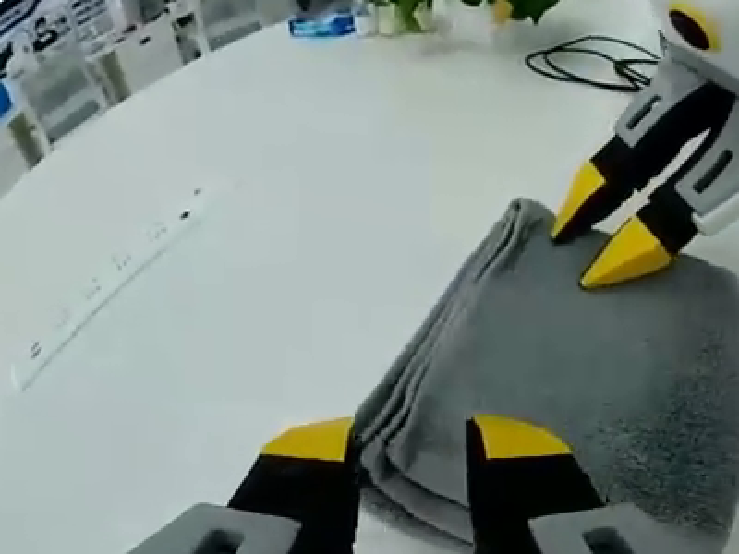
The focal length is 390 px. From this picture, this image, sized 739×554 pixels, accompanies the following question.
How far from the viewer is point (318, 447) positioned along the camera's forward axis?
0.303 ft

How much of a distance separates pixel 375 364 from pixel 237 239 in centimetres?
16.2

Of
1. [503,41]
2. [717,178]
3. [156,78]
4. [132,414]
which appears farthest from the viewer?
[156,78]

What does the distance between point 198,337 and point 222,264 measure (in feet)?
0.211

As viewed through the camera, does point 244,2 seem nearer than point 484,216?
No

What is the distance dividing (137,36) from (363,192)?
2.427 metres

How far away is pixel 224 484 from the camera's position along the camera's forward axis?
0.591 ft

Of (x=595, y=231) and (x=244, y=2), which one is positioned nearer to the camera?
(x=595, y=231)

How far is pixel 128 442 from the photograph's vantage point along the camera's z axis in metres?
0.201

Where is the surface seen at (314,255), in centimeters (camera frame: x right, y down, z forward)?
(-3.9, -1.5, 27.9)

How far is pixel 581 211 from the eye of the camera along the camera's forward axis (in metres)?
0.194

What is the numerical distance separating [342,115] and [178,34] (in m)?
2.393

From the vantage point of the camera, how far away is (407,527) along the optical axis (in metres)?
0.152

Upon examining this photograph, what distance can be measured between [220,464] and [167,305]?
0.134m

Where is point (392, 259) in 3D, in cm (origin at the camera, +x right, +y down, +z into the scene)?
(1.5, -1.2, 26.5)

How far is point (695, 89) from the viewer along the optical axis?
5.16 inches

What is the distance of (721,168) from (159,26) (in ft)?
8.814

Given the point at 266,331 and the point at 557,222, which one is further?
the point at 266,331

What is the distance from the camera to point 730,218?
117 millimetres

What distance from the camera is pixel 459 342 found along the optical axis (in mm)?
178

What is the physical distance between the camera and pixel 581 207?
0.193 metres

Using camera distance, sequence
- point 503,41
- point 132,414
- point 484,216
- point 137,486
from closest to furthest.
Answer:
point 137,486
point 132,414
point 484,216
point 503,41

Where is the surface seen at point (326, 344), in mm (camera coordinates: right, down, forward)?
(-26, 40, 229)
